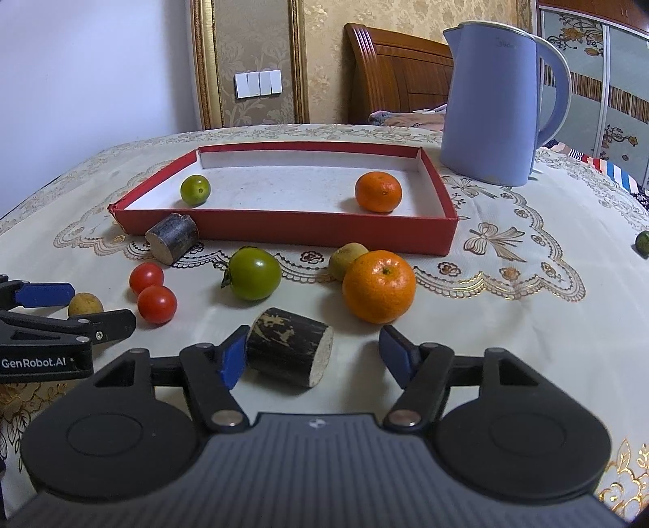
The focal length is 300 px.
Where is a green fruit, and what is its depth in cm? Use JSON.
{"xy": [253, 273], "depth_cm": 18.4}
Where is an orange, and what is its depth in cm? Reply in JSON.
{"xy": [379, 283], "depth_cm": 16.4}
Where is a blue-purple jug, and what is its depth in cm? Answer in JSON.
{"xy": [492, 138], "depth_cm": 33.7}
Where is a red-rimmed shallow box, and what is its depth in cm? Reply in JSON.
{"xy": [276, 191], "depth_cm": 33.7}
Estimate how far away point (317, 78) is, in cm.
108.5
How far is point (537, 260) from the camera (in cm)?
21.7
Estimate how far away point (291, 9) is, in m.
0.837
